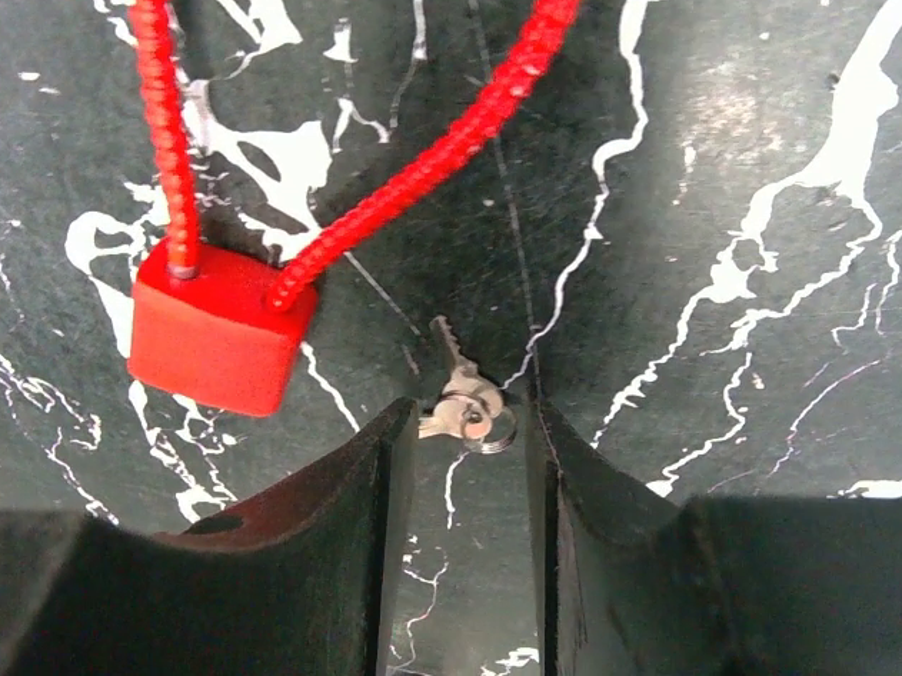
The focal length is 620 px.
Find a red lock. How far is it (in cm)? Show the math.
Position in the image: (215, 343)
Endpoints: (188, 396), (239, 255)
Size in pixels = √((239 - 188)² + (396 - 255)²) = 150 px
Actual size ≈ 3.3 cm
Depth = focal length × actual size / size in pixels = 620 × 3.3 / 150 = 13.6 cm
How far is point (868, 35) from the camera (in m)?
0.091
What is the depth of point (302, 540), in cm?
6.6
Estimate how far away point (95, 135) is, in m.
0.119
